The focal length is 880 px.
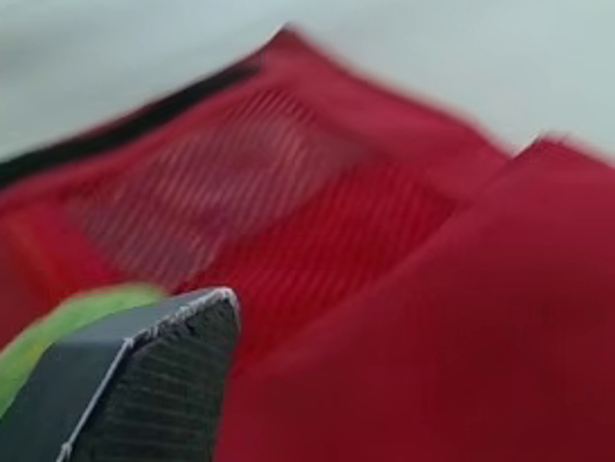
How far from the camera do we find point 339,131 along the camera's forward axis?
0.32 metres

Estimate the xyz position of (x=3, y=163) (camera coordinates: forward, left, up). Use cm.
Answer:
(34.9, 11.1, 2.5)

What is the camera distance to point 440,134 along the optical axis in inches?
12.08

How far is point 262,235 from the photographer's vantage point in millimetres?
281

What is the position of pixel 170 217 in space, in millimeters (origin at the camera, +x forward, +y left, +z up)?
(299, 44, 4)

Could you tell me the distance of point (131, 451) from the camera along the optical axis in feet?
0.24

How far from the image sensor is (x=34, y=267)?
28.7 centimetres

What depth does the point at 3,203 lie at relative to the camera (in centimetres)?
32.3

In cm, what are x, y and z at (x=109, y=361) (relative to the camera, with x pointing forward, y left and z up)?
(7.6, 1.6, -1.1)

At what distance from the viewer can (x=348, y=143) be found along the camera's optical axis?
31.2 centimetres

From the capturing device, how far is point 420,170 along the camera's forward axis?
291 mm

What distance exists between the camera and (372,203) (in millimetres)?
283
